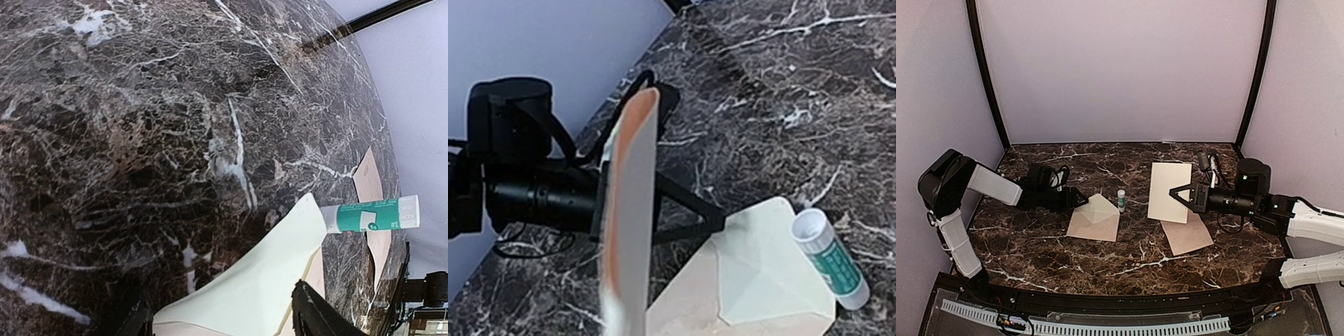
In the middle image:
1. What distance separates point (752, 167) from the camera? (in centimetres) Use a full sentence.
The z-distance from the camera to point (752, 167) is 50.2 cm.
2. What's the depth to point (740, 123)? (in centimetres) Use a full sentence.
Point (740, 123) is at a depth of 56.2 cm.
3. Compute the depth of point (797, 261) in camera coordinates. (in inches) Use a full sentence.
The depth of point (797, 261) is 15.5 in.
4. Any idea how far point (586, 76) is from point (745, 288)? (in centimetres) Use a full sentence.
Taking depth into account, point (586, 76) and point (745, 288) are 56.0 cm apart.
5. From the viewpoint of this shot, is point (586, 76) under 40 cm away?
No
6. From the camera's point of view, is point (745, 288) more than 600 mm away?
No
